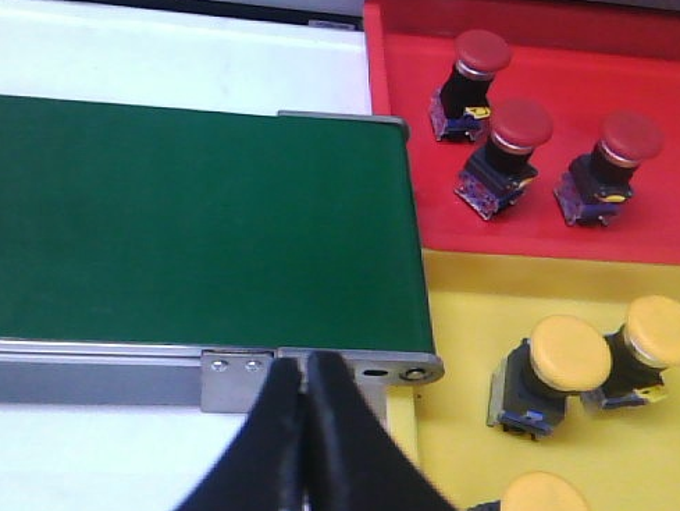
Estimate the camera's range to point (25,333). 29.6 cm
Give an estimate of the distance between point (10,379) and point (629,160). 35.7 cm
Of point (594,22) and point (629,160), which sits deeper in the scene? Point (594,22)
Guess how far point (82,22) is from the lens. 51.0 cm
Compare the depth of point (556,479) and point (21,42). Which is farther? Point (21,42)
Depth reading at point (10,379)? 32.1 cm
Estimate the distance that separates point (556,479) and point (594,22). 39.6 cm
